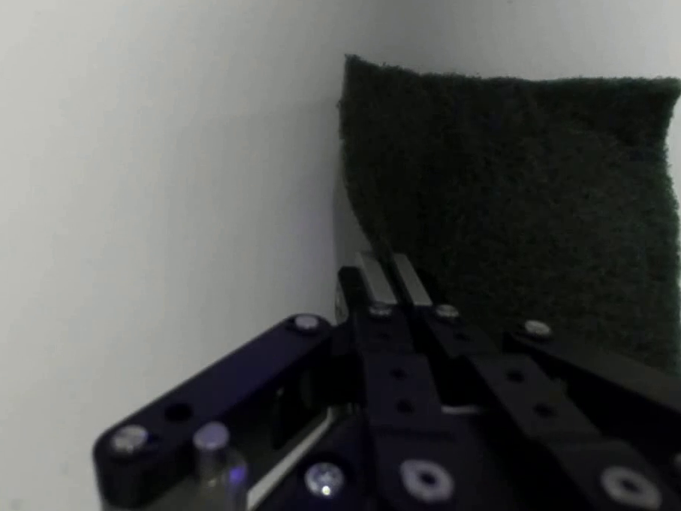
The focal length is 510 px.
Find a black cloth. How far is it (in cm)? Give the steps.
Location: (528, 195)
Edge pixels: (351, 205), (680, 228)
Size in the image = sqrt((680 - 351)**2 + (228 - 205)**2) = 330 px
Real size ~ 11.3 cm
Distance from the camera = focal length * real size / size in the image = 510 * 11.3 / 330 = 17.5 cm
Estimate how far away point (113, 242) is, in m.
0.18
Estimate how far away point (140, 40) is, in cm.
18.4
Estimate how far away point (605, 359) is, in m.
0.11
